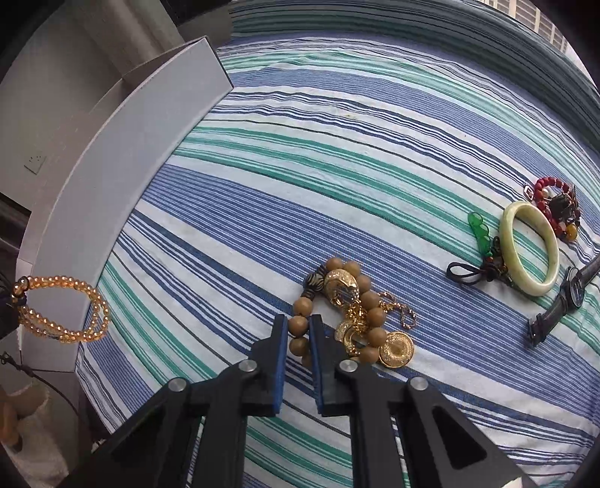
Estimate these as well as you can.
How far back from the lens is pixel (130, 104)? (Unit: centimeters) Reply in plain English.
It's 14.9 cm away.

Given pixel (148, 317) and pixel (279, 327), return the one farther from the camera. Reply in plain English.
I think pixel (148, 317).

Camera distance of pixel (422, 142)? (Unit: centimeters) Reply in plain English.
Around 16.9 cm.

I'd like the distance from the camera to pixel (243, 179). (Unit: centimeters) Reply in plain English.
Around 19.2 cm.

